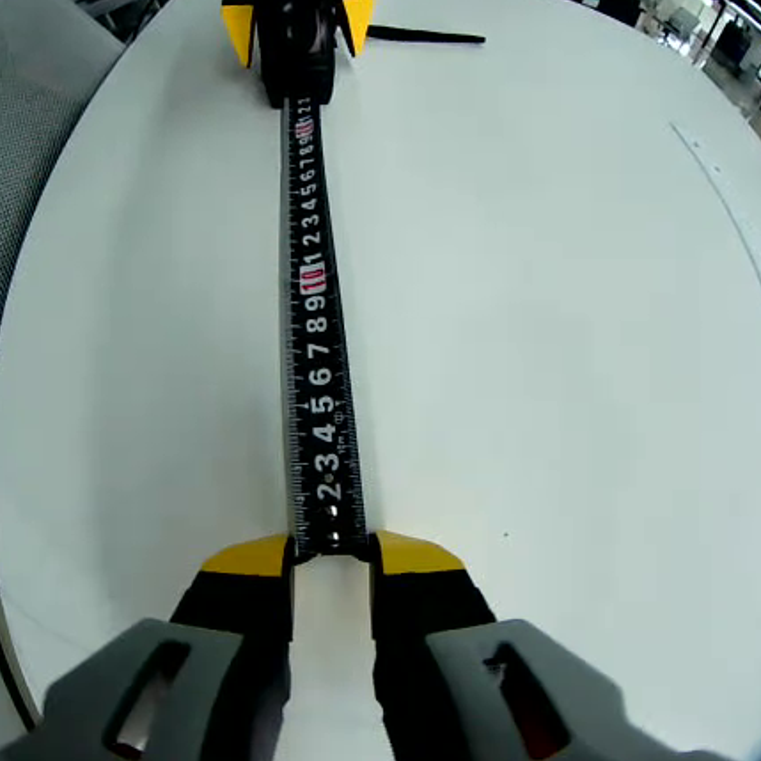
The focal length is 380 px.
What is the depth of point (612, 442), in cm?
13.1
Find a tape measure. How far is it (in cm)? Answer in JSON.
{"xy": [323, 470], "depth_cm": 12.5}
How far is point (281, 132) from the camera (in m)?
0.185
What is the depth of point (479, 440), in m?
0.135
